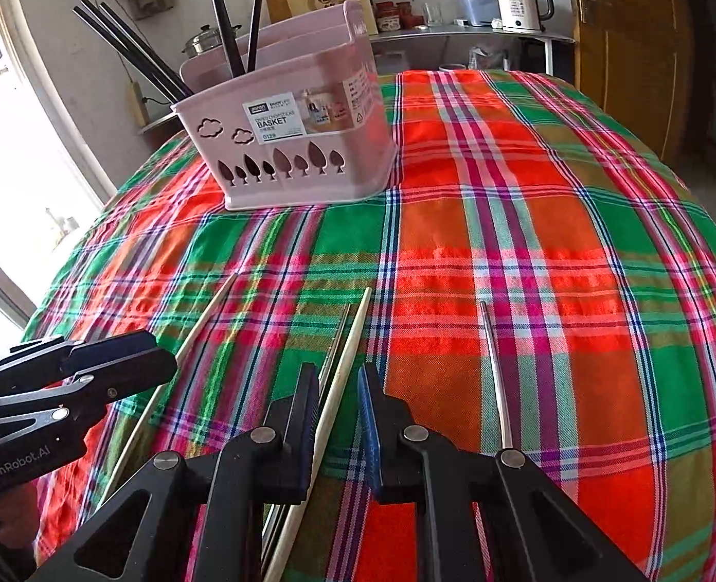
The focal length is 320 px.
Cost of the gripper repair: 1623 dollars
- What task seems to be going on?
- Sorting chopsticks into a holder
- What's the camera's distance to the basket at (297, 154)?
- 0.204m.
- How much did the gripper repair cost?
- 1623 dollars
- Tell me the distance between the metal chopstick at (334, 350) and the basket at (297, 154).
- 0.139m.
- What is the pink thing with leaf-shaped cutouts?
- A plastic basket
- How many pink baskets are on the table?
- There is one pink basket.
